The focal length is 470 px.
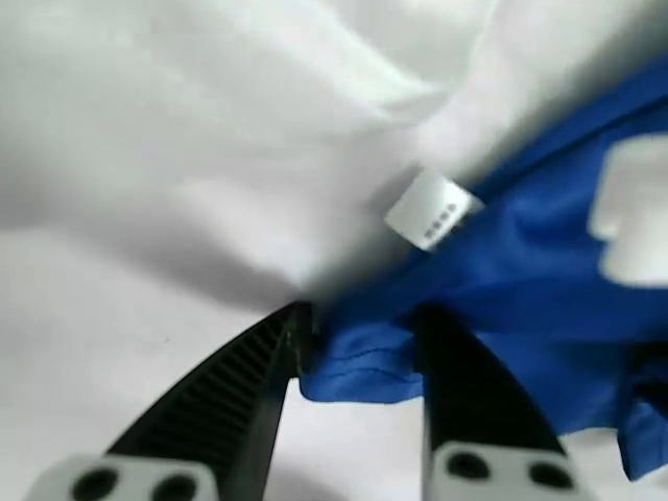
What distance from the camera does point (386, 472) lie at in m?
0.205

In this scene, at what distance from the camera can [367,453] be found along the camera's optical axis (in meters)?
0.192

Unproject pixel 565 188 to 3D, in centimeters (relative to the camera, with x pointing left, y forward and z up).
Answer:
(-5.4, 10.9, 1.5)

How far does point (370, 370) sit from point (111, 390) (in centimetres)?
9.1

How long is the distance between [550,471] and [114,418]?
0.505 ft

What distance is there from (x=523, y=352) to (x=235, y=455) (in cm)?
9.6

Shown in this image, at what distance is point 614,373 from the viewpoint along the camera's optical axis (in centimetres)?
14.6

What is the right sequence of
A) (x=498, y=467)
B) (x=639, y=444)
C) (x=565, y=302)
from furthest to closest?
1. (x=639, y=444)
2. (x=565, y=302)
3. (x=498, y=467)

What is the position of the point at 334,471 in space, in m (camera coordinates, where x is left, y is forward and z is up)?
(0.000, 0.204, -0.095)

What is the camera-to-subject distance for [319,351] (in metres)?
0.135

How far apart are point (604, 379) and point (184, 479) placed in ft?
0.428

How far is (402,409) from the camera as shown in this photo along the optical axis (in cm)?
16.7

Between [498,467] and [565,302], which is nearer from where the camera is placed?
[498,467]

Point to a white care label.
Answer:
[430,209]

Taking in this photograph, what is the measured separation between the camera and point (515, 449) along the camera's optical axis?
3.14 inches

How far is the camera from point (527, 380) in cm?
14.8

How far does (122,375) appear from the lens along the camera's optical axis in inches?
6.16

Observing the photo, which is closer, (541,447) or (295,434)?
(541,447)
